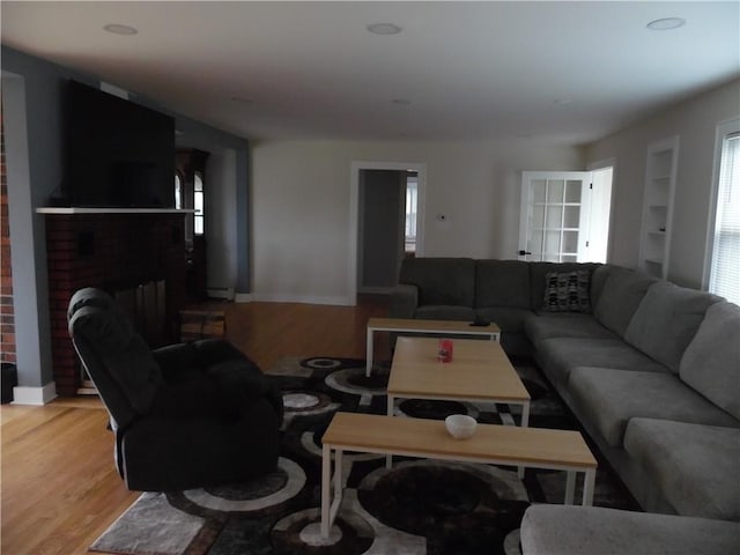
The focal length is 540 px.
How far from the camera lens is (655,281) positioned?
13.2ft

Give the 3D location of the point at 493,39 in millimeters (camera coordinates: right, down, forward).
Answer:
(641, -1236, 2805)

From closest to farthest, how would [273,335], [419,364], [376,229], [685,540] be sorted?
[685,540], [419,364], [273,335], [376,229]

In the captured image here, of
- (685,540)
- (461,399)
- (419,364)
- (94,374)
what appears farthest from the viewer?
(419,364)

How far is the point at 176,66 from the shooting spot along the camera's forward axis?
351 centimetres

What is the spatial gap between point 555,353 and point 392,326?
123 cm

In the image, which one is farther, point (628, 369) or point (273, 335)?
point (273, 335)

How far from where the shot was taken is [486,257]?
293 inches

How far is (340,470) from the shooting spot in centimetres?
240

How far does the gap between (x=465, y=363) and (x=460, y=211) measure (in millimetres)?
4450

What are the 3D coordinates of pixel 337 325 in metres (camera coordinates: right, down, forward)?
(-0.38, 0.55, 6.18)

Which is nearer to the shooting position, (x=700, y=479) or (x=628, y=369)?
(x=700, y=479)

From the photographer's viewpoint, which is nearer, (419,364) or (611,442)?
(611,442)

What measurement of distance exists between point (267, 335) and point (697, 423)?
411 centimetres

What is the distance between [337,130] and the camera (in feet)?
20.3

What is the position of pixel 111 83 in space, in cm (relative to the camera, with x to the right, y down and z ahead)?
(-197, -148, 411)

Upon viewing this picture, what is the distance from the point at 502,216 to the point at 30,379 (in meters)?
5.75

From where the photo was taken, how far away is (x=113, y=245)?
4.16 metres

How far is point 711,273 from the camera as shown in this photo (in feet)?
12.5

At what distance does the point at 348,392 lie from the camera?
3.89 metres

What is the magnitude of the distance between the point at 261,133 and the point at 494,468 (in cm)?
516

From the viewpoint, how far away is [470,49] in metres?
2.97

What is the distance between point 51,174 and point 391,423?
9.44 ft
